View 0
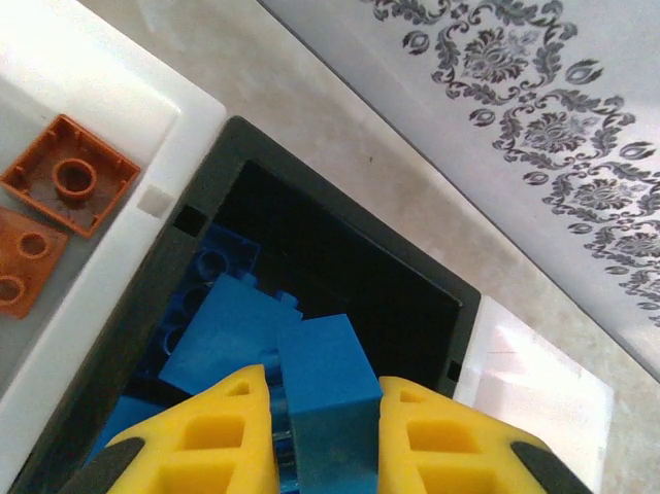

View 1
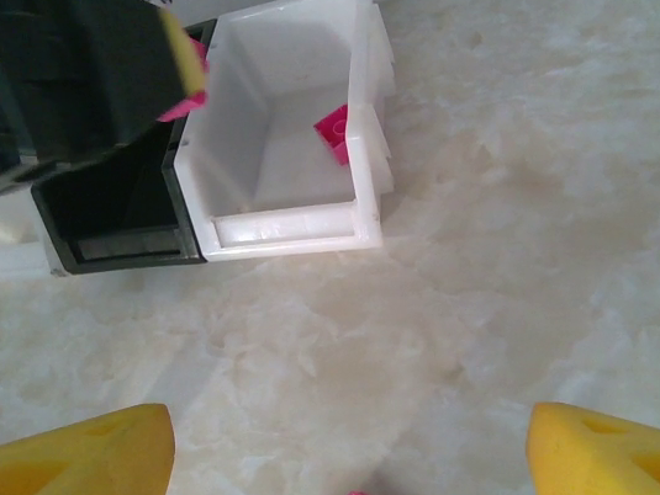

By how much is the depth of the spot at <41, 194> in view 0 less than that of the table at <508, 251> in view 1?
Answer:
14.2 cm
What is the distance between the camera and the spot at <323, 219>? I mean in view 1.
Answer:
about 28.8 cm
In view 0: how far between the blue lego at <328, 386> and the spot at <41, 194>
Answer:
about 12.4 cm
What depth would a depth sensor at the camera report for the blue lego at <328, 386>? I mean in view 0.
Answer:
about 7.9 cm
